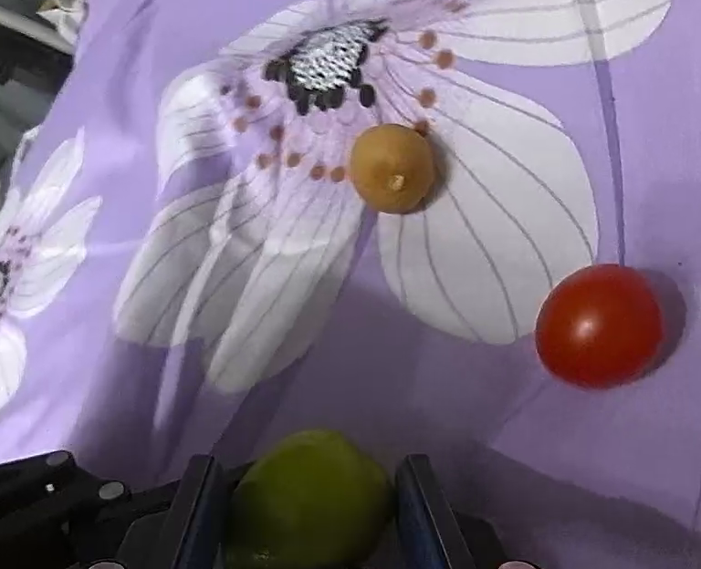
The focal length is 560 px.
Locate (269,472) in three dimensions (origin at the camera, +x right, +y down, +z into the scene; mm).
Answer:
(-17, 39, 111)

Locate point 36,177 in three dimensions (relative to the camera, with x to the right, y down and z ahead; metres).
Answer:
(-0.249, -0.090, 0.395)

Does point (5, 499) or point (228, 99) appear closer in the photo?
point (5, 499)

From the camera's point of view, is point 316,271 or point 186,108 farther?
point 186,108

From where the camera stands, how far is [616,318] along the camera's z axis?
0.103 m

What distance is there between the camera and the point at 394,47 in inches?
6.85

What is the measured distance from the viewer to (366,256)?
0.177 metres

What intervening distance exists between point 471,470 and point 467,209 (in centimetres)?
7.6

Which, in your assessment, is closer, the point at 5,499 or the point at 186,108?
the point at 5,499

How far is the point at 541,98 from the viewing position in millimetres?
150

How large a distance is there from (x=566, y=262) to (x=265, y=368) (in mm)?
98

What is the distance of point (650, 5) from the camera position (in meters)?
0.124

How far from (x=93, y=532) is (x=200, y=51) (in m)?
0.284

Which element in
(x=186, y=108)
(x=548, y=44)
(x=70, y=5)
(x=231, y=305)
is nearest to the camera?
(x=548, y=44)

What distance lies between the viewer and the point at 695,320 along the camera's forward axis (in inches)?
4.43

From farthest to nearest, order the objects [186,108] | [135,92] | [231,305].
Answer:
[135,92], [186,108], [231,305]

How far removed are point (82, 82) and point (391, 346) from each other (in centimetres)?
41.0

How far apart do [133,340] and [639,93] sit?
0.176 m

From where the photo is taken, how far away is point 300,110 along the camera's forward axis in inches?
7.86

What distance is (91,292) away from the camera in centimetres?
26.5

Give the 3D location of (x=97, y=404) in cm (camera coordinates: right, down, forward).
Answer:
(-8.6, 4.0, 17.4)

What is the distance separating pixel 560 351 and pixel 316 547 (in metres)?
0.064

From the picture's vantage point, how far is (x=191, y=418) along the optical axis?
0.182 m
